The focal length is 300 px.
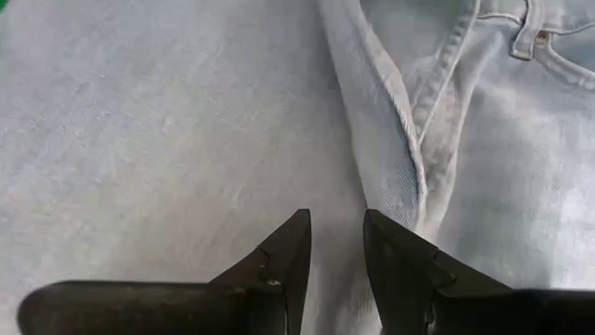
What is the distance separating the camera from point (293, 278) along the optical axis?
0.220 ft

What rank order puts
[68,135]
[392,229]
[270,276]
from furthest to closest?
[68,135] → [392,229] → [270,276]

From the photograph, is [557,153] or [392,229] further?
[557,153]

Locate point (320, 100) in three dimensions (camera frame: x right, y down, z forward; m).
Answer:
(0.010, -0.035, 0.149)

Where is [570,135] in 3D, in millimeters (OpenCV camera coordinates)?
(140, -18, 154)

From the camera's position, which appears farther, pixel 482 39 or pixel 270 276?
pixel 482 39

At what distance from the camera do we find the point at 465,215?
147 millimetres

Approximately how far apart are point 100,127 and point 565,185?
228 mm

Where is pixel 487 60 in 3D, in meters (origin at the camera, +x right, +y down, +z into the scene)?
(0.097, -0.057, 0.155)

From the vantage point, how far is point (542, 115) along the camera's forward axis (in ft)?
0.514

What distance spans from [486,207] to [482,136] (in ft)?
0.118

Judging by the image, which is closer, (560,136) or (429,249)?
(429,249)

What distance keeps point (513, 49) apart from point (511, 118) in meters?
0.037

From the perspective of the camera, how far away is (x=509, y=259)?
0.485 feet

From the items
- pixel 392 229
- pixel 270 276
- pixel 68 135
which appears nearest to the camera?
pixel 270 276

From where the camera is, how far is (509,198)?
15.0cm

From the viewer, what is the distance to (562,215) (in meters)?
0.148

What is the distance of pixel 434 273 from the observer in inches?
2.42

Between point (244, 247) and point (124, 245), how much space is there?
0.173 feet

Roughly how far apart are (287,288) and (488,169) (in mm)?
135

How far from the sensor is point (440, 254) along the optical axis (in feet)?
0.229

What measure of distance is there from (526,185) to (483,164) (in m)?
0.024

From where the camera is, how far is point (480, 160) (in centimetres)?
15.2
